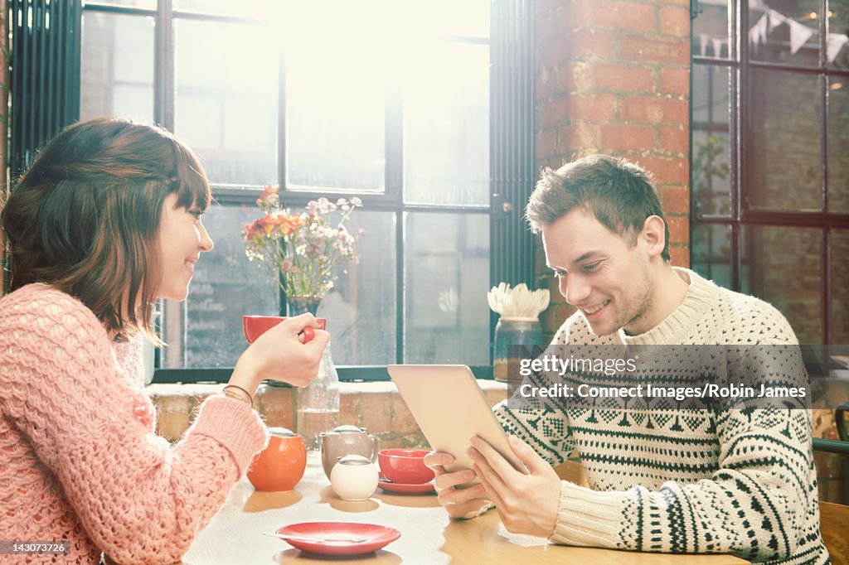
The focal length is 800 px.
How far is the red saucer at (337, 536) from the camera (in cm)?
114.7
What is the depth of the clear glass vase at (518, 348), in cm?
254.3
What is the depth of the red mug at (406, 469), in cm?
157.7
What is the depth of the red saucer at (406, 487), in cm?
155.2
